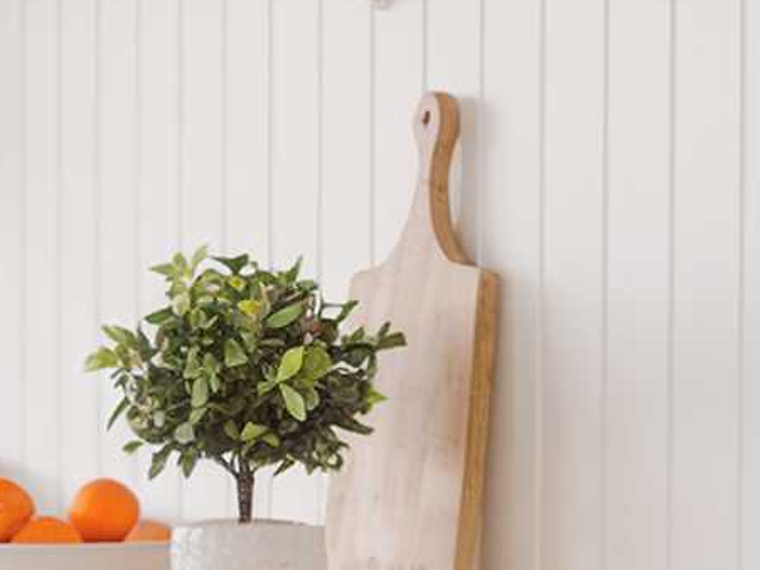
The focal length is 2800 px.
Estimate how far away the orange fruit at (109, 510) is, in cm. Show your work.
Edge pixels: (68, 512), (141, 512)
Real size ≈ 6.4 cm
Size in pixels = 141 − 68 = 73 px
Depth = focal length × real size ÷ size in pixels = 2800 × 6.4 ÷ 73 = 245.5 cm
